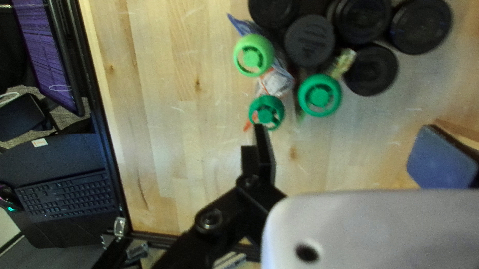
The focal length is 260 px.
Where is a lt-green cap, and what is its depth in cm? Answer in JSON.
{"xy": [257, 48], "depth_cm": 19.8}
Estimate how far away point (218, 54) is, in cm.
35.6
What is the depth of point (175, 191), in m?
0.469
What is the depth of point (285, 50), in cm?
23.6
